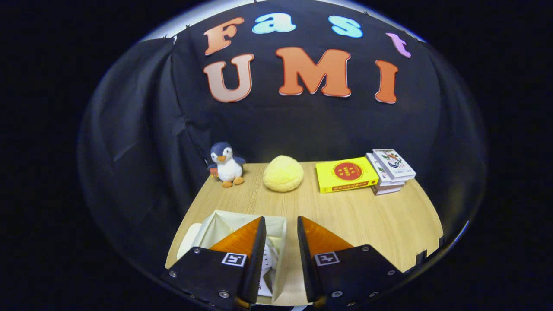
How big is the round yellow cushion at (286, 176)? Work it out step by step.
True span ≈ 14.4 cm
Edges: (268, 164), (298, 185)
Span in pixels = √((298 − 268)² + (185 − 164)²) = 37 px
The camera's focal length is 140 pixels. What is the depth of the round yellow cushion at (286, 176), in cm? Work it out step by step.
Distance from the camera = focal length × true span / span in pixels = 140 × 14.4 / 37 = 54.5 cm
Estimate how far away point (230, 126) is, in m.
0.751
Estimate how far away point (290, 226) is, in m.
0.414
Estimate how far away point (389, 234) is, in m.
0.308
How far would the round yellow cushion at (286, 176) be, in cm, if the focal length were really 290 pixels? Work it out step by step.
Distance from the camera = focal length × true span / span in pixels = 290 × 14.4 / 37 = 112.9 cm
